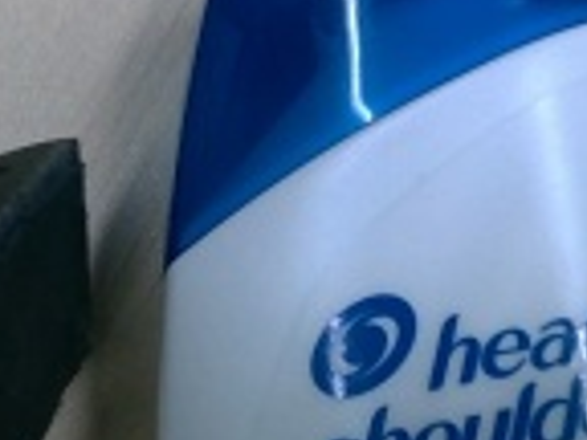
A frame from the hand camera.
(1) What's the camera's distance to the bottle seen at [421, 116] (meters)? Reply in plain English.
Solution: Relative to the camera, the bottle seen at [421, 116] sits at a depth of 0.072 m.
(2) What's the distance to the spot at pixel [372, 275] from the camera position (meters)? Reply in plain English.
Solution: The spot at pixel [372, 275] has a depth from the camera of 0.071 m.
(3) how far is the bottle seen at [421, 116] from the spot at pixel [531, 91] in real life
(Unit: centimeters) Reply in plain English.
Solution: The segment joining the spot at pixel [531, 91] and the bottle seen at [421, 116] has a length of 0.9 cm.
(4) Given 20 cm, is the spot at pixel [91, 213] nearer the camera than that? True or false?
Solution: True
